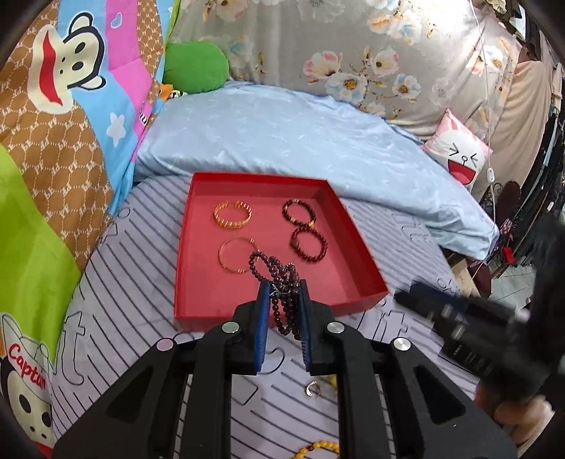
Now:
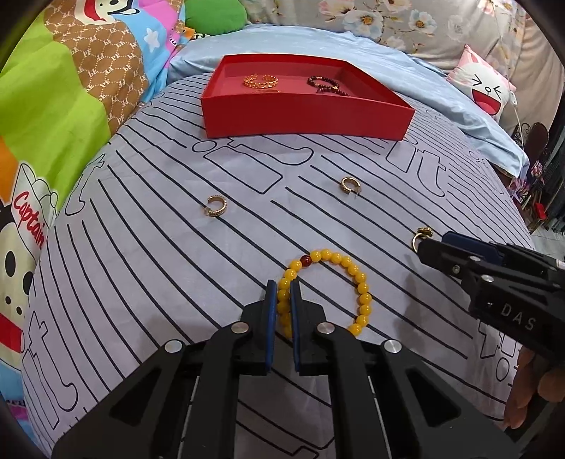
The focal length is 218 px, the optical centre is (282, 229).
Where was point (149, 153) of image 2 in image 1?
[130, 336]
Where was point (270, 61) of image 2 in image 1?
[244, 182]
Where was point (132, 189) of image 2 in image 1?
hidden
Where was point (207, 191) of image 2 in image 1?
hidden
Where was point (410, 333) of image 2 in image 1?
out of view
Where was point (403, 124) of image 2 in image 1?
[373, 302]
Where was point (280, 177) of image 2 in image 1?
[255, 387]
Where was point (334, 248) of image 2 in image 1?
[296, 440]
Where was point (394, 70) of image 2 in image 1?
[374, 167]
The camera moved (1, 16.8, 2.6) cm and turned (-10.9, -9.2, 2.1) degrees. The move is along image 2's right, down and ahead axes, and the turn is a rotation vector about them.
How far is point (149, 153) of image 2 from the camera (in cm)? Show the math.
Same point in image 1: (130, 336)
Lens distortion: too large to triangulate
Depth ≈ 19.2 cm
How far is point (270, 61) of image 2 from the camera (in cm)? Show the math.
Same point in image 1: (244, 182)
Lens distortion: too large to triangulate
Depth ≈ 31.8 cm
